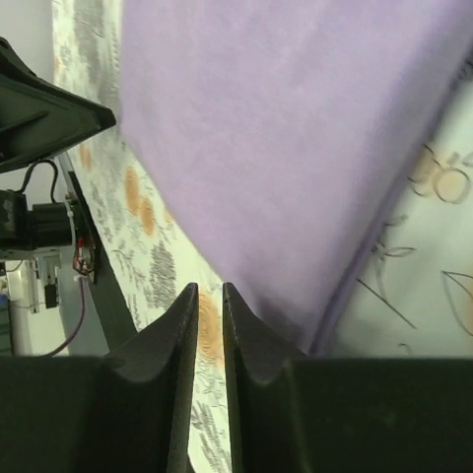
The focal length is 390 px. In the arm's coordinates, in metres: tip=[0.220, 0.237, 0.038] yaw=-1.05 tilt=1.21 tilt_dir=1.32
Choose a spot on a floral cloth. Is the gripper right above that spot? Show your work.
Floral cloth: at (441, 293)
Going straight down, the gripper lands at: (250, 284)
Error right in the image: about 0.074 m
Error up in the image: about 0.014 m (measured in the arm's xy plane; from this camera angle, the point appears below the landing spot)
Image right, in the arm's axes = (cos(yaw), sin(yaw)) = (cos(-1.05), sin(-1.05)) = (0.498, -0.867)
Image up, in the arm's axes = (-sin(yaw), cos(yaw)) = (0.867, 0.498)
Move = error right * image right + error up * image up = 0.074 * (0.498, -0.867) + 0.014 * (0.867, 0.498) = (0.049, -0.057) m
Goal = tip + move = (0.220, 0.237) + (0.049, -0.057) = (0.269, 0.180) m
Length of the move = sqrt(0.049^2 + (-0.057)^2) = 0.075 m
Lined up (within 0.02 m)? 0.075 >= 0.02, so no
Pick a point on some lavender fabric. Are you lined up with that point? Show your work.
Lavender fabric: at (279, 117)
Going straight down, the gripper lands at: (250, 284)
Error right in the image: about 0.016 m
Error up in the image: about 0.062 m
Image right, in the arm's axes = (cos(yaw), sin(yaw)) = (cos(-1.05), sin(-1.05)) = (0.498, -0.867)
Image up, in the arm's axes = (-sin(yaw), cos(yaw)) = (0.867, 0.498)
Move = error right * image right + error up * image up = 0.016 * (0.498, -0.867) + 0.062 * (0.867, 0.498) = (0.062, 0.017) m
Goal = tip + move = (0.220, 0.237) + (0.062, 0.017) = (0.282, 0.254) m
Length of the move = sqrt(0.062^2 + 0.017^2) = 0.064 m
Lined up (within 0.02 m)? 0.064 >= 0.02, so no
